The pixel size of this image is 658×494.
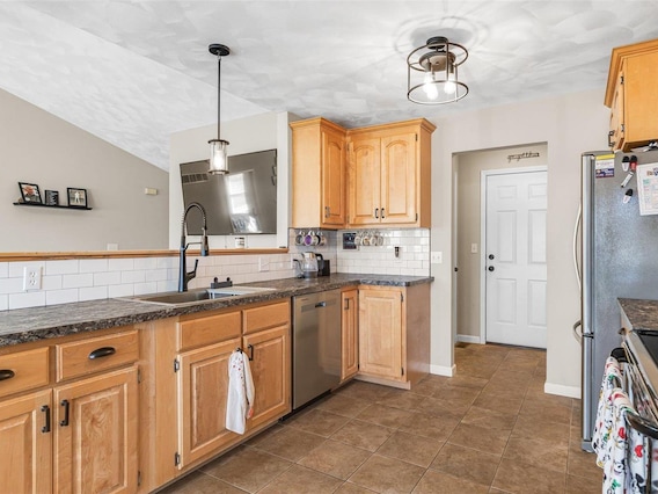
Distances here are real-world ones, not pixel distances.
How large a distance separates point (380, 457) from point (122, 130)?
15.9 feet

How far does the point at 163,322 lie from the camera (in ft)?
6.21

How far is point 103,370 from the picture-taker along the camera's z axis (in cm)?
166

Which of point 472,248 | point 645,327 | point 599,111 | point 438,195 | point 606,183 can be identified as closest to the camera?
point 645,327

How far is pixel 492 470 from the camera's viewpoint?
6.94 ft

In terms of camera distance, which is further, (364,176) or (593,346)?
(364,176)

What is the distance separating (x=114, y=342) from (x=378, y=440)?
5.41ft

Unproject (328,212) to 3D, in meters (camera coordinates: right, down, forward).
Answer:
(0.00, -0.31, 3.58)

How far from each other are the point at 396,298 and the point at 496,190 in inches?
86.4

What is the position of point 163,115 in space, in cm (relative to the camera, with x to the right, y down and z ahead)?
(-180, -144, 442)

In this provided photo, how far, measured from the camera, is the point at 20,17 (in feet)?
9.67

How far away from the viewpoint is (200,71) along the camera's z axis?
2794 mm

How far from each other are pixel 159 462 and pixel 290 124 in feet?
9.12

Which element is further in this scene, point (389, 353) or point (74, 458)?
point (389, 353)

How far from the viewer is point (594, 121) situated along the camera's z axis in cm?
297

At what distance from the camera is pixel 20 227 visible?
186 inches

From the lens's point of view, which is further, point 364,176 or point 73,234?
point 73,234

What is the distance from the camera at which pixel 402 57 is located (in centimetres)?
251

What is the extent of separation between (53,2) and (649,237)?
3.32m

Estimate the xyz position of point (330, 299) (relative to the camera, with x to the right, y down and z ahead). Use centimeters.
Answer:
(2, 41, 310)

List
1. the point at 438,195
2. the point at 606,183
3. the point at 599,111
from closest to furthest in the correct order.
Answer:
the point at 606,183
the point at 599,111
the point at 438,195

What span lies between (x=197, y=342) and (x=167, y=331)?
186 millimetres

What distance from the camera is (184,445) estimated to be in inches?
78.0
